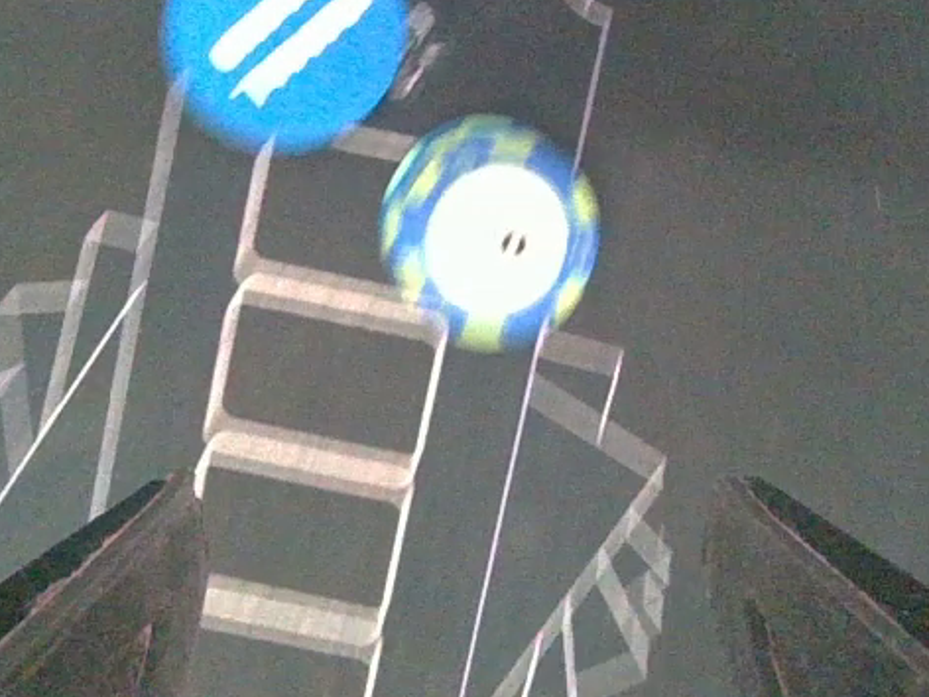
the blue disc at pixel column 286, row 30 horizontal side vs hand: left
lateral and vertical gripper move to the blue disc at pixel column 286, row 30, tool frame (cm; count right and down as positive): [-3.5, -4.3]
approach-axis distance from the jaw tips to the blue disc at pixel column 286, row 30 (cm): 9.1
